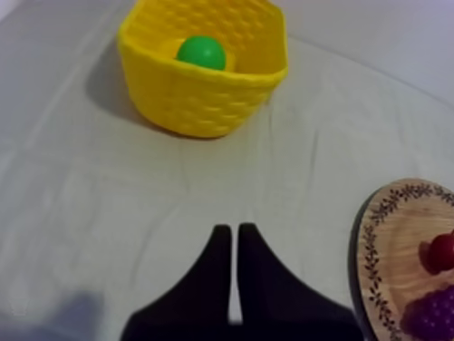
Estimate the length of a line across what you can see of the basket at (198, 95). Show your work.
Real size ≈ 18.2 cm
Edges: (123, 69), (286, 69)
Apparent size = 286 − 123 = 163 px
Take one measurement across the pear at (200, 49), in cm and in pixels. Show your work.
Real size ≈ 6.0 cm
Edges: (181, 45), (225, 56)
Apparent size = √((225 − 181)² + (56 − 45)²) = 45 px
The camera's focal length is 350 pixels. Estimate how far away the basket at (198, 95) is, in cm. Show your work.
Distance = focal length × real size / apparent size = 350 × 18.2 / 163 = 39.1 cm
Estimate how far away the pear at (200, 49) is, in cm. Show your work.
Distance = focal length × real size / apparent size = 350 × 6.0 / 45 = 46.7 cm
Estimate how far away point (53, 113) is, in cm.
41.3
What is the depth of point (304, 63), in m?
0.606
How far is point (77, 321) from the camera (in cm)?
27.7
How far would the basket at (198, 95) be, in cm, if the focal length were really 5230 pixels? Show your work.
Distance = focal length × real size / apparent size = 5230 × 18.2 / 163 = 584.0 cm
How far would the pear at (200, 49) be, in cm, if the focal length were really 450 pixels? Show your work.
Distance = focal length × real size / apparent size = 450 × 6.0 / 45 = 60.0 cm
